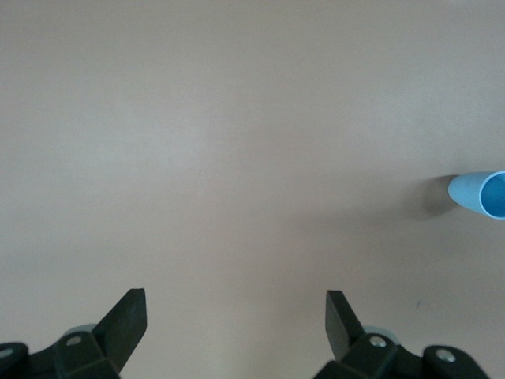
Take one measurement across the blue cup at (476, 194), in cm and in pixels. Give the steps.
Physical size ≈ 7.0 cm
Endpoints: (476, 172), (476, 212)
Size in the image = 212 − 172 = 40 px
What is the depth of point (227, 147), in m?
0.584
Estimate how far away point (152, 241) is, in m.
0.609
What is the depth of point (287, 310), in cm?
62.1
